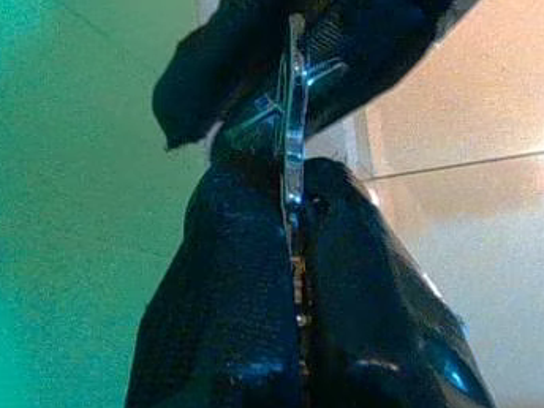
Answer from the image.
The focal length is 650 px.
Q1. Which one is closer up, point (x=92, y=119) or point (x=10, y=184)?
A1. point (x=10, y=184)

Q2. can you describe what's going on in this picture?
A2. two dark, textured gripper fingers are pinched around a thin, shiny, see-through looking item seen edge-on. the surface behind is green on the left, and there are pale tan tile-like panels on the right.

Q3. Would you say the point located at (x=294, y=128) sits under 5.6 cm away from the camera? Return a boolean.
A3. false

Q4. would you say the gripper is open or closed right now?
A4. it's mostly closed, with the fingers pinched together.

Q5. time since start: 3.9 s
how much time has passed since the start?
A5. 3.9 seconds have passed since the start.

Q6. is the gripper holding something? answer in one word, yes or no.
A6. yes

